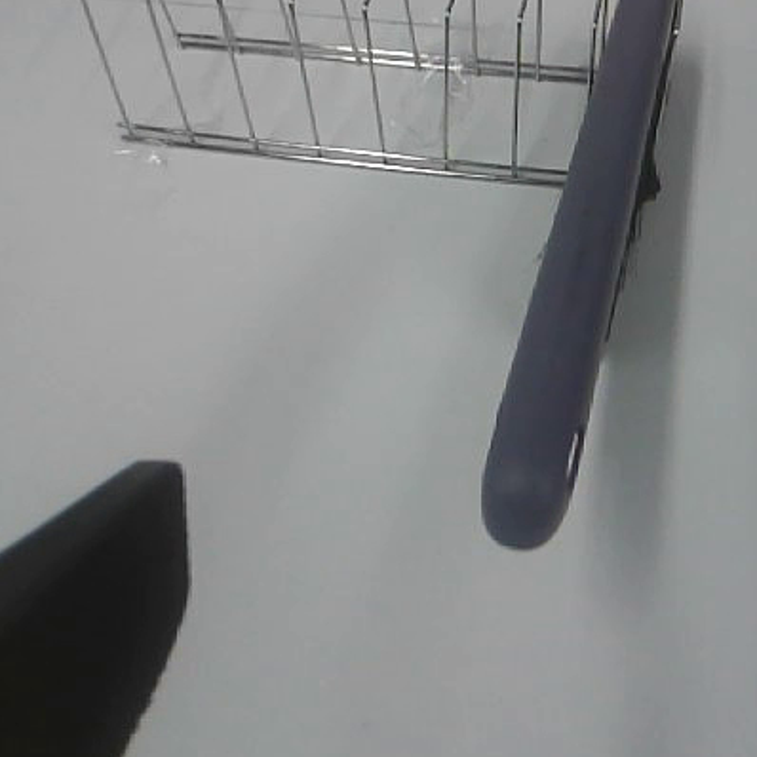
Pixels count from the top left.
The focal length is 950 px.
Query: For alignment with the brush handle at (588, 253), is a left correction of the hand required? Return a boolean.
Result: false
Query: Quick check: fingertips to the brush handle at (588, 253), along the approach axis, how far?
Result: 211 millimetres
